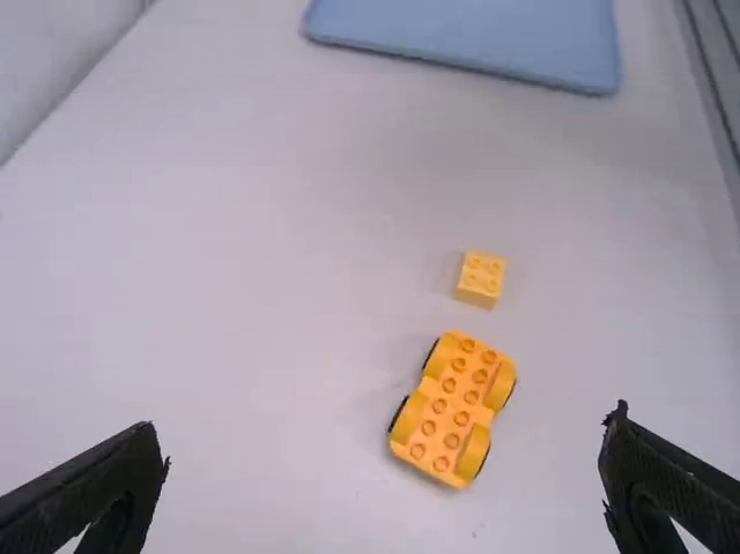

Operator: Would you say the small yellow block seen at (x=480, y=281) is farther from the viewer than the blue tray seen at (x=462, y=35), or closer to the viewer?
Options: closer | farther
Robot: closer
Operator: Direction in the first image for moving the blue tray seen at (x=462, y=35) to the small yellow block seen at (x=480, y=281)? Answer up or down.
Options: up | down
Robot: down
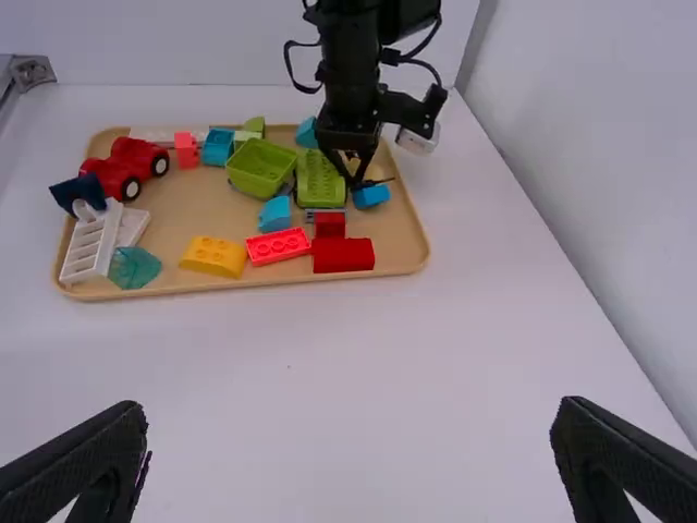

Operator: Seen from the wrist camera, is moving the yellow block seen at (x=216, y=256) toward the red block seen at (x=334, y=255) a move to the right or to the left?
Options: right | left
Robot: right
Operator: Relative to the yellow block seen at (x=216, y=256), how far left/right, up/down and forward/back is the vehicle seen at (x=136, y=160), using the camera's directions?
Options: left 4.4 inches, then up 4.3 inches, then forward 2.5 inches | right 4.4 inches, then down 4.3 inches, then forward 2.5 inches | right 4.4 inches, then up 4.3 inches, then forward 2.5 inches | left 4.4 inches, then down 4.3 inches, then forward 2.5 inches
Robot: left 4.4 inches, then up 4.3 inches, then forward 2.5 inches
